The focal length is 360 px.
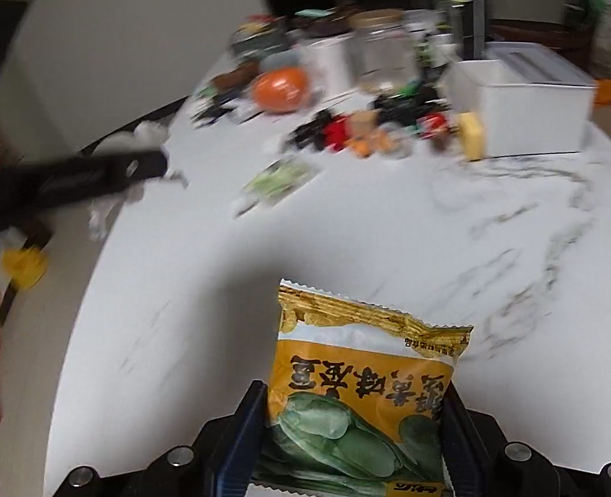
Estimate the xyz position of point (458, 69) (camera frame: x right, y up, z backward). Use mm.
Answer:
(184, 236, -387)

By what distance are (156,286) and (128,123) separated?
3517 millimetres

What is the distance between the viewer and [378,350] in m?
0.102

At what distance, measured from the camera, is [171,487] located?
6.0cm

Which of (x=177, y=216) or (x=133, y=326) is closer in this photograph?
(x=133, y=326)

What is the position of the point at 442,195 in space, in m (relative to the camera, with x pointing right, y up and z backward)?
(0.148, 0.061, -0.372)

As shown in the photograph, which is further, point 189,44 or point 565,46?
point 189,44

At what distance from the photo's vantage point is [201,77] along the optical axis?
9.756ft

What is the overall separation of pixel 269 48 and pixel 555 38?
1.471m

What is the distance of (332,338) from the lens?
0.347ft

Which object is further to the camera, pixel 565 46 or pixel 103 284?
pixel 565 46

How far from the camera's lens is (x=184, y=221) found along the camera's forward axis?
1.552ft

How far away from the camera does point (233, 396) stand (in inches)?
11.01

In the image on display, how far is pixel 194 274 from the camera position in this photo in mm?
394

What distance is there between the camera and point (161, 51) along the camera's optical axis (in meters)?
2.736

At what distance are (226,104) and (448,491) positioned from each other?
71.6 cm

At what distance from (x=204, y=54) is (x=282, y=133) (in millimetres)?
2889

